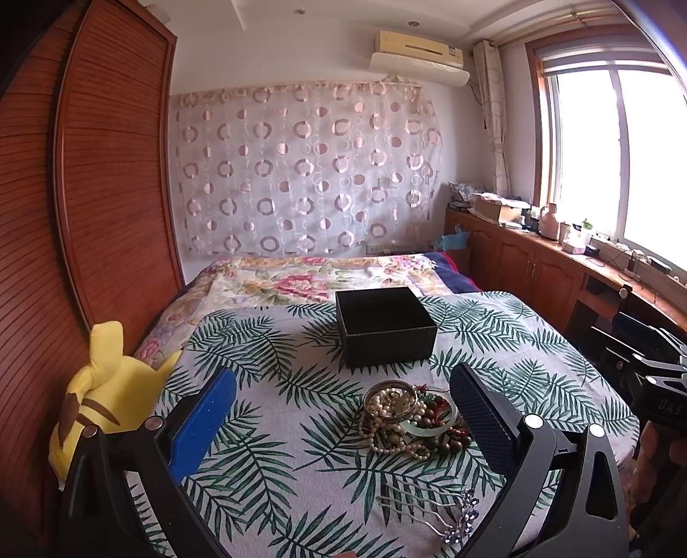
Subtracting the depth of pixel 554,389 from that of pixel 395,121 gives 1.59 m.
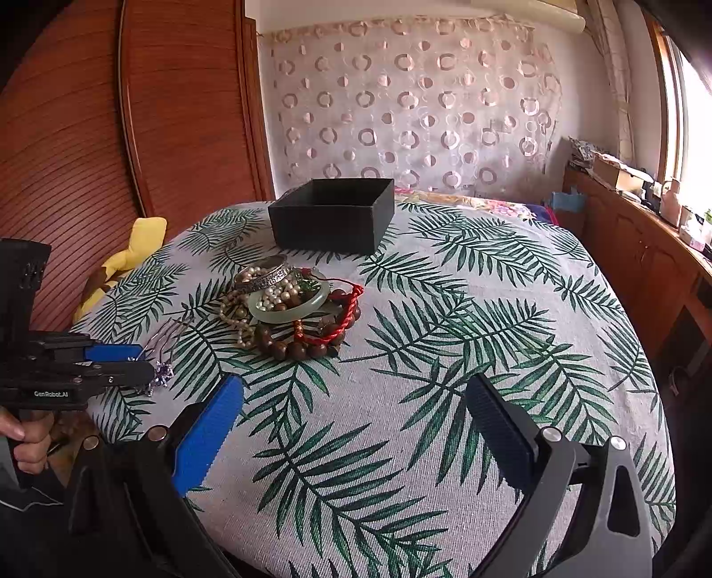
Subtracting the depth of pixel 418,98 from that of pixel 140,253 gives -1.04 m.
